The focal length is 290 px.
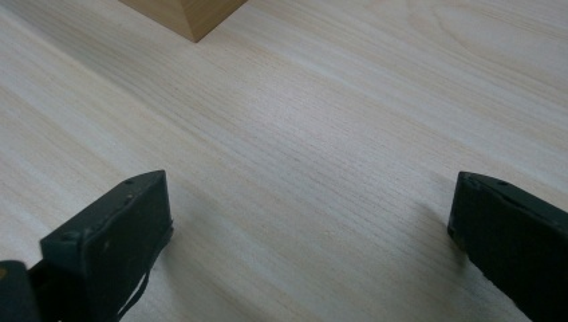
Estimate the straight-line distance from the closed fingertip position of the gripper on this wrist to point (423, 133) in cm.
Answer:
4.9

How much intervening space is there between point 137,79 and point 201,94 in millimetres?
32

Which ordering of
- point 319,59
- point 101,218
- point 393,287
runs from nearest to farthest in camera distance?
point 101,218 < point 393,287 < point 319,59

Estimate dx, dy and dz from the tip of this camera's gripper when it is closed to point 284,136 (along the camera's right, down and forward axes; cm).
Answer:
(-0.8, -1.6, 0.2)

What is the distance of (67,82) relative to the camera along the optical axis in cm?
13.0

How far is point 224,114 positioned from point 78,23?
99 mm

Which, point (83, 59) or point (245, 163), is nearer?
point (245, 163)

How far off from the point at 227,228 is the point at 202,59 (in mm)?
80

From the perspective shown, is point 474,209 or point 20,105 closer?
point 474,209

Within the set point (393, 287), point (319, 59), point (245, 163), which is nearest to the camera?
point (393, 287)

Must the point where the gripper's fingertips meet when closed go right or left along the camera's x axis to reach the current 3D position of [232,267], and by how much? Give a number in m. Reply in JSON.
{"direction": "left", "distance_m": 0.025}

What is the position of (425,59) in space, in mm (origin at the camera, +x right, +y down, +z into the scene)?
(64, -46, 131)

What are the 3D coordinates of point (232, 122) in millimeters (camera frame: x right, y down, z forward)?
(-21, -15, 118)

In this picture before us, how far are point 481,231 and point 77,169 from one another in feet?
0.45

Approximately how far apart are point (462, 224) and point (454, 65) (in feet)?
0.27

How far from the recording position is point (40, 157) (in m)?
0.11

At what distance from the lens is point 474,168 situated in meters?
0.11

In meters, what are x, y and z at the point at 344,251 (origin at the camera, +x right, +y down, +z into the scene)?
(0.020, 0.030, 0.095)

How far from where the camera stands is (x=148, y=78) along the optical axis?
13.0 cm

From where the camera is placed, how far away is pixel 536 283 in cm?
6.0

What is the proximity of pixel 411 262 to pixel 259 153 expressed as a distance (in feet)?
0.21

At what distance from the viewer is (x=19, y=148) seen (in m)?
0.12

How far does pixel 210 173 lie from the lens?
0.356 ft

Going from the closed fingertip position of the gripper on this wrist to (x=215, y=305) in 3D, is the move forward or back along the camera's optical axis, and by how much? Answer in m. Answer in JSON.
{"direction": "back", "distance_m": 0.023}

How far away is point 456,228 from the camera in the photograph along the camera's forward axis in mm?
90

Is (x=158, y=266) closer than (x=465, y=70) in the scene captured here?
Yes

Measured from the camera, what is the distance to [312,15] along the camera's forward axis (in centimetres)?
14.6
